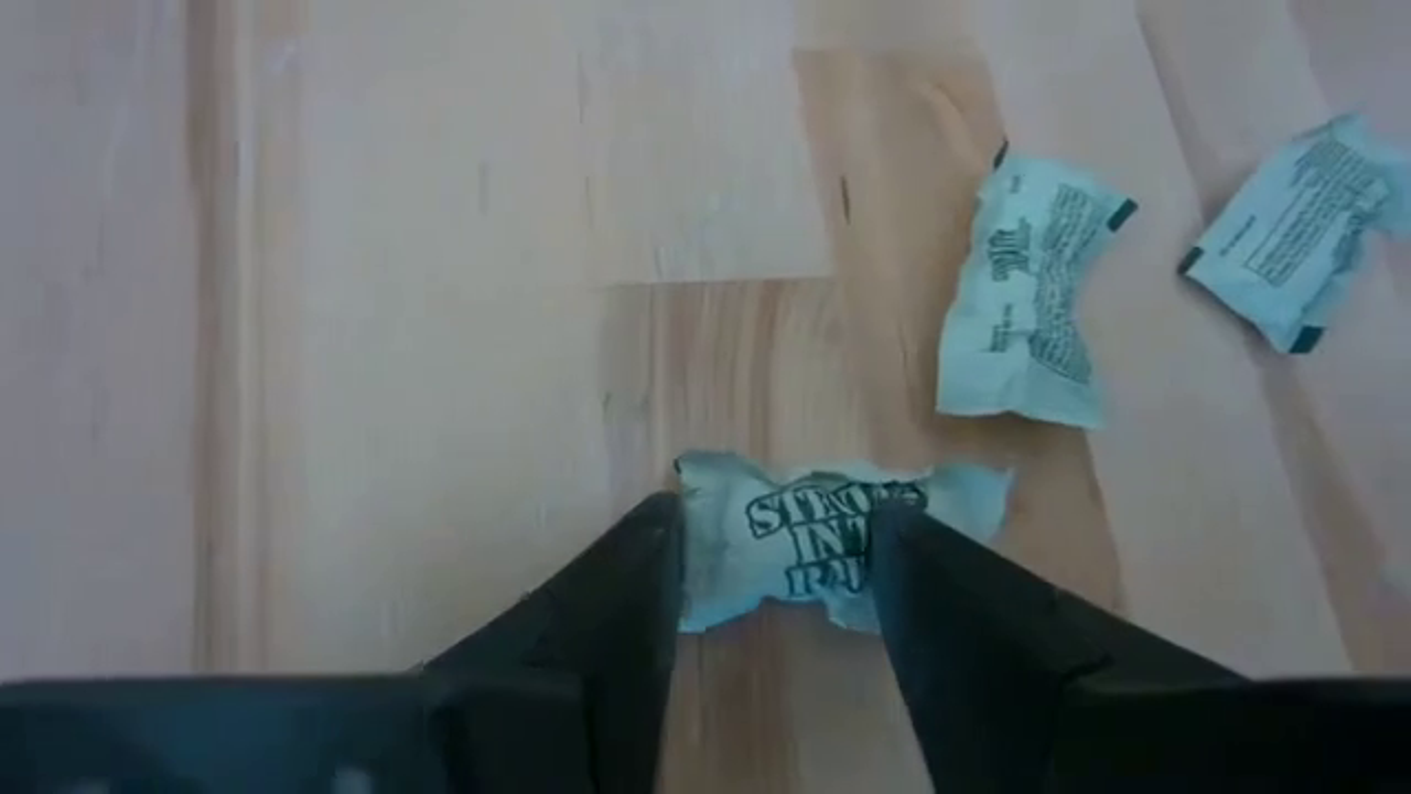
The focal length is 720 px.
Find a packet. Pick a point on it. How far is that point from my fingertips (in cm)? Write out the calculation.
Where the fingertips would meet: at (778, 529), depth ≈ 11.0 cm
Packet: at (777, 537), depth ≈ 10.5 cm
Forward = object depth − fingertip depth = 10.5 − 11.0 = -0.5 cm
Right of the fingertips ≈ 0.0 cm
Down from the fingertips ≈ 0.1 cm
Straight-line distance = √(forward² + right² + down²) = √((-0.5)² + 0.0² + 0.1²) = 0.5 cm
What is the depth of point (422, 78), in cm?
12.0
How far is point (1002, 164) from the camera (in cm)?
13.7
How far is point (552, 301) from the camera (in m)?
0.115
